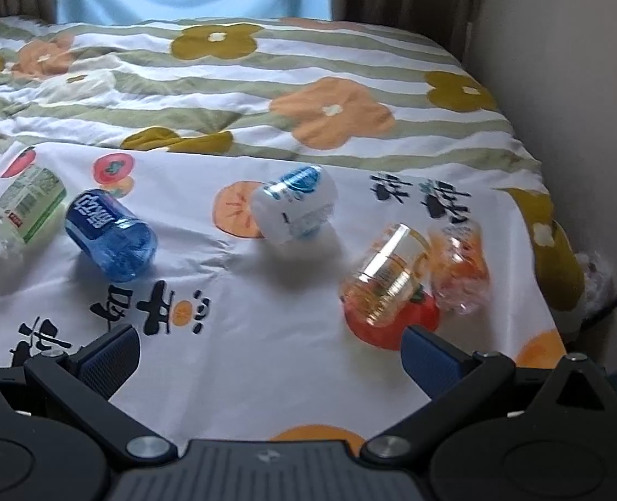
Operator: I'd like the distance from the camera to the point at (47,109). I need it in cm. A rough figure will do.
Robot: About 87 cm from the camera.
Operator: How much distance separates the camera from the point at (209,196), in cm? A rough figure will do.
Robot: The point at (209,196) sits about 46 cm away.
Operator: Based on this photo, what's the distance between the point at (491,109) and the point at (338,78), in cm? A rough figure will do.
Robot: It comes to 41 cm.
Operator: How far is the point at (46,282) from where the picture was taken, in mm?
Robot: It's 367 mm away.
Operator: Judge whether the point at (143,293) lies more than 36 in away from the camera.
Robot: No
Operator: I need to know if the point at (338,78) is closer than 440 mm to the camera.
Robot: No
